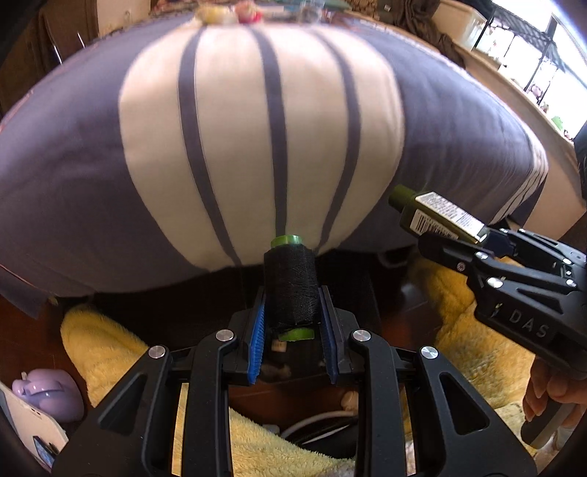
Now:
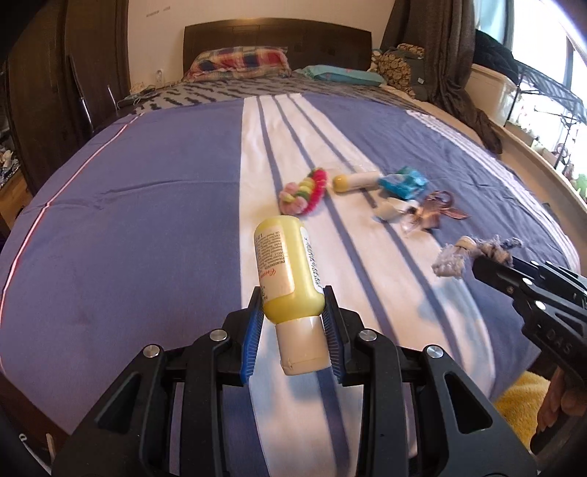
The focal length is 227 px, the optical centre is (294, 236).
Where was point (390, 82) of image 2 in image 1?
[356, 8]
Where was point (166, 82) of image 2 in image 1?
[134, 20]
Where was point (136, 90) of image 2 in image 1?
[104, 32]
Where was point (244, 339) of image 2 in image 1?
on the gripper
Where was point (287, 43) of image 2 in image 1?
out of view
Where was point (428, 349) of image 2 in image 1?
on the gripper
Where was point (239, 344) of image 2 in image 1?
on the gripper
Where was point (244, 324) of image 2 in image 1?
on the gripper
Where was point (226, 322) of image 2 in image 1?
on the gripper
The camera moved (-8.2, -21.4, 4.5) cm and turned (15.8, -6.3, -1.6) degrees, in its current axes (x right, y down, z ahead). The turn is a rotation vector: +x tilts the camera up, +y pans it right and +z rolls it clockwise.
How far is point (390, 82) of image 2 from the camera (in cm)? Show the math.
Match in image 1: (356, 8)
Lens distortion: too large to triangulate
Estimated depth ~ 128.0 cm
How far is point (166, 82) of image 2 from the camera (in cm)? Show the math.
Match in image 1: (134, 20)
Lens distortion: too large to triangulate
Estimated depth ~ 126.9 cm
